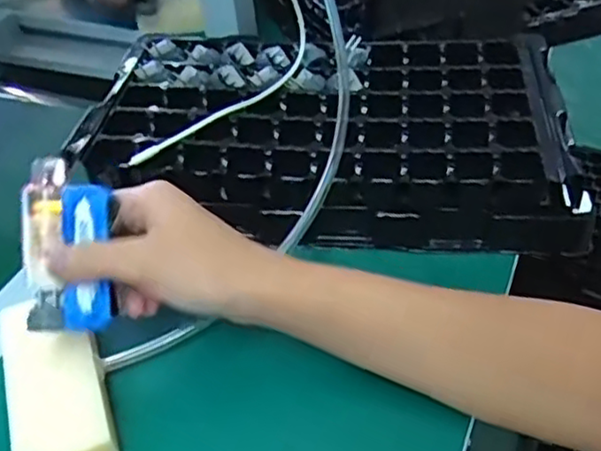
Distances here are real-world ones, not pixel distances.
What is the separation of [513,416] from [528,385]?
0.021 m

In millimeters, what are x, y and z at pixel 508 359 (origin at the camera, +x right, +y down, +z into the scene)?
(116, 75, 373)

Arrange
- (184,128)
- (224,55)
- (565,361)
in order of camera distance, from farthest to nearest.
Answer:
(224,55) → (184,128) → (565,361)

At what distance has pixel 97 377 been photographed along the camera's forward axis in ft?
1.319

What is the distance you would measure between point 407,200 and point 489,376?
0.149m

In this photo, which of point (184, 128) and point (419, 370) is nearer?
point (419, 370)

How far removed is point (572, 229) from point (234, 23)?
1.170 feet

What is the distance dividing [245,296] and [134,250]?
6.4cm

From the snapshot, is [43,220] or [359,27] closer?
[43,220]

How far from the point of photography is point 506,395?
14.82 inches

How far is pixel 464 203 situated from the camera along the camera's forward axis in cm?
47.2

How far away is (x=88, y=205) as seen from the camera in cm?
38.0

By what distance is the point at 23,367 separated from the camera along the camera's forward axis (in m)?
0.399

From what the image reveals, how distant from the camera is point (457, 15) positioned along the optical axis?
0.623m

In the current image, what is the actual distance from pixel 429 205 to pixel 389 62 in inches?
6.75

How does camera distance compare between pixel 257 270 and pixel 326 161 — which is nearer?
pixel 257 270

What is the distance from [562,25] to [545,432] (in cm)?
46.6

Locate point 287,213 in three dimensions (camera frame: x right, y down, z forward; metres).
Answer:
(-0.009, -0.009, 0.488)

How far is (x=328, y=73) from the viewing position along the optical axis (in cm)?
56.9

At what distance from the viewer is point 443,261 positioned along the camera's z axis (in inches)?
19.56

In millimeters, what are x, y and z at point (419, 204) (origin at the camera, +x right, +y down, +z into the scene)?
(85, -15, 479)

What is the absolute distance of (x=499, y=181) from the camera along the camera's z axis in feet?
1.523

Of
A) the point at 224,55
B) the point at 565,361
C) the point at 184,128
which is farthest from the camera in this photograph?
the point at 224,55
